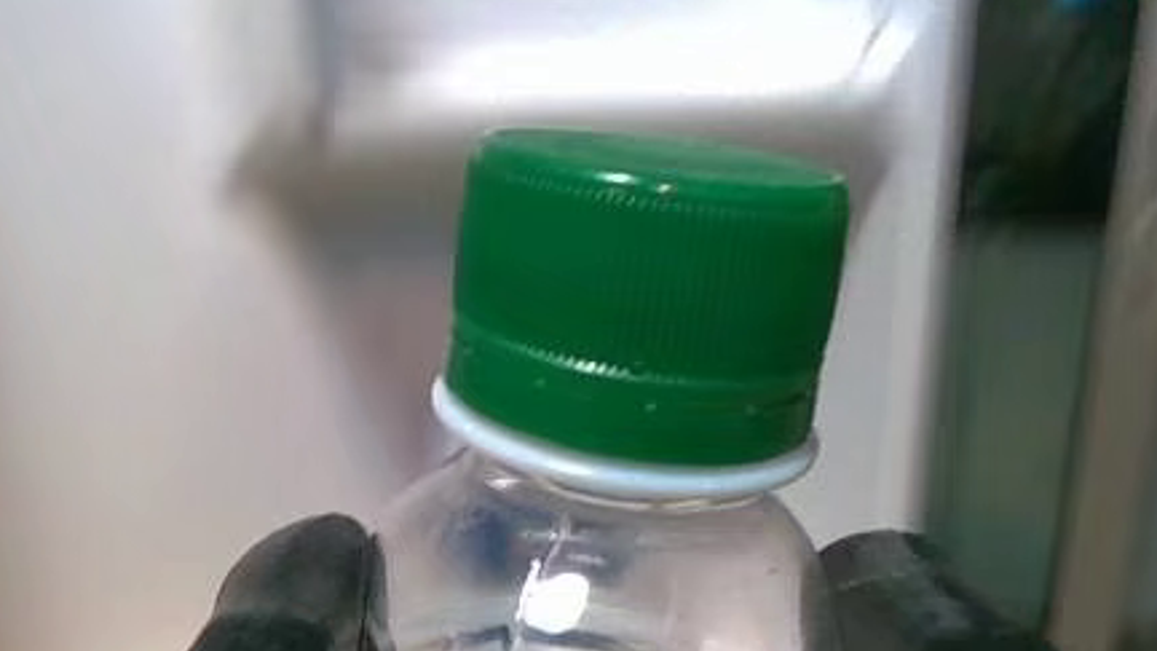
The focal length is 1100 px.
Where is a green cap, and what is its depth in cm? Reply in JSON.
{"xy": [646, 298], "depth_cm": 7.2}
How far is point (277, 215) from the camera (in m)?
0.284
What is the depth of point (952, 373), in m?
0.330
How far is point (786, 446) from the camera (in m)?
0.083
